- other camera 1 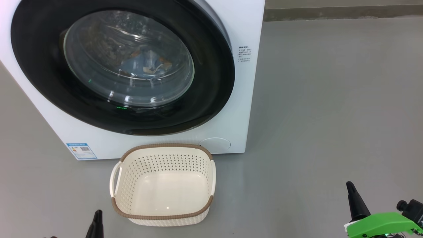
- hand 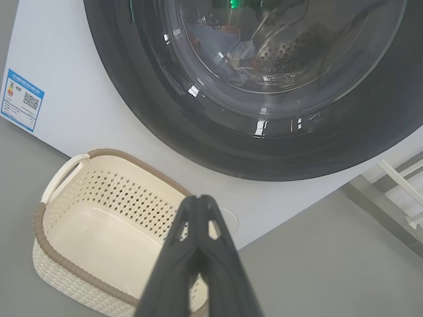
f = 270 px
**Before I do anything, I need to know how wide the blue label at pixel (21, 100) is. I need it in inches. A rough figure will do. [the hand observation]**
3 inches

